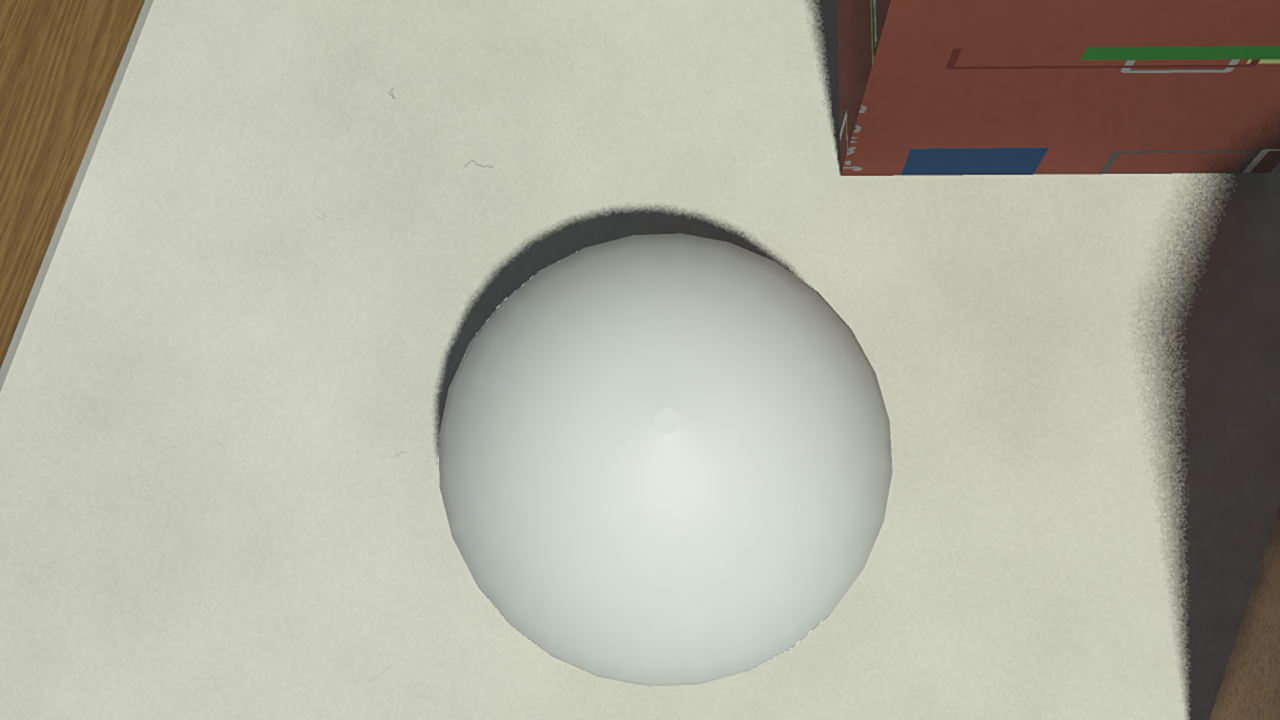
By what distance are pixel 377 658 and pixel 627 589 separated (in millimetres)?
71

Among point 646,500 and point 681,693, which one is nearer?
point 646,500

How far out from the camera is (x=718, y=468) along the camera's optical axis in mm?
344

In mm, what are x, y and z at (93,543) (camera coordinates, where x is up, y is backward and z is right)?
(-29, -408, -87)

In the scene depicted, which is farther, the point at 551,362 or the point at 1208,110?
the point at 1208,110

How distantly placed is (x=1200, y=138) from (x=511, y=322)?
0.379 feet

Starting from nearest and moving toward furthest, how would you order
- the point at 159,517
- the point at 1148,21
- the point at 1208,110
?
the point at 1148,21, the point at 1208,110, the point at 159,517

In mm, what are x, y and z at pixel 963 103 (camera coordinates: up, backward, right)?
(38, -379, 48)

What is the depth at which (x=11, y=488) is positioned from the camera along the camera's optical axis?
41.0 centimetres

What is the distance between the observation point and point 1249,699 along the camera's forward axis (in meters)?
0.379

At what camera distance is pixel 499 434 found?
0.353 meters

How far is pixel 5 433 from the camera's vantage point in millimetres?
412

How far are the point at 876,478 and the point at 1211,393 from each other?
0.078 m

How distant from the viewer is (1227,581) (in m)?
0.407

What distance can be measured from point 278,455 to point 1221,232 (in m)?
0.158

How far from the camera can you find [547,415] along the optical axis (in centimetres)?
34.8

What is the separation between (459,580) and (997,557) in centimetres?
8.6

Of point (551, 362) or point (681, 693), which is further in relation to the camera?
point (681, 693)

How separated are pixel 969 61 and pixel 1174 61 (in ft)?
0.095

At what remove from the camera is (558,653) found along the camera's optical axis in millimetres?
366

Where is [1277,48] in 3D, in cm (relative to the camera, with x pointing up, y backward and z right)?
(4.3, -35.4, 8.8)

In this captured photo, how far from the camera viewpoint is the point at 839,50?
1.376 feet

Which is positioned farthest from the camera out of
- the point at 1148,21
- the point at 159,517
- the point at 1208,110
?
the point at 159,517
